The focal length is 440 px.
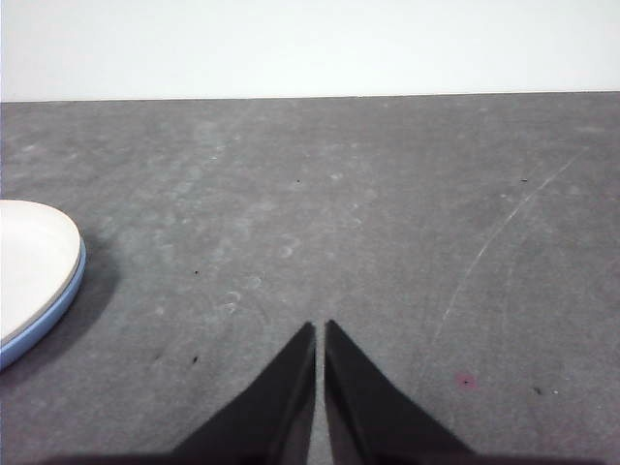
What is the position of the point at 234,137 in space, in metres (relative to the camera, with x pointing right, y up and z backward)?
(-0.108, 0.123, -0.572)

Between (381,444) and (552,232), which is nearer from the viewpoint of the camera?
(381,444)

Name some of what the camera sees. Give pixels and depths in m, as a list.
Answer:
- white plate (29, 263): 0.336 m
- blue plate (53, 311): 0.270 m

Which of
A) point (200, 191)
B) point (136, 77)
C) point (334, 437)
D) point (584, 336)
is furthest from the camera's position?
point (136, 77)

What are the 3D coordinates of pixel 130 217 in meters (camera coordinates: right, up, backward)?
(-0.176, 0.013, -0.412)

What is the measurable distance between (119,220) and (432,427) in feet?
1.293

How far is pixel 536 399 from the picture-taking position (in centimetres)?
23.4

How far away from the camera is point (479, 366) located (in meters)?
0.253

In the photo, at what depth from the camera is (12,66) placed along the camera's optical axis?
0.709 metres

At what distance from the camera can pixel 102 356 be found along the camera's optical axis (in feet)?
0.886

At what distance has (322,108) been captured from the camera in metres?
0.653

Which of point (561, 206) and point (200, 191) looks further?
point (200, 191)

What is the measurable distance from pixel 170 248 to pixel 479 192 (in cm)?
28.9

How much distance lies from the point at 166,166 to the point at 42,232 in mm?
176

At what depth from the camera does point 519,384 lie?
0.796 ft

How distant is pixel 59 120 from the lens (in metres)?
0.656

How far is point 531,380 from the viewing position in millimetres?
244

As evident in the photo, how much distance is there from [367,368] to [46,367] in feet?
0.820
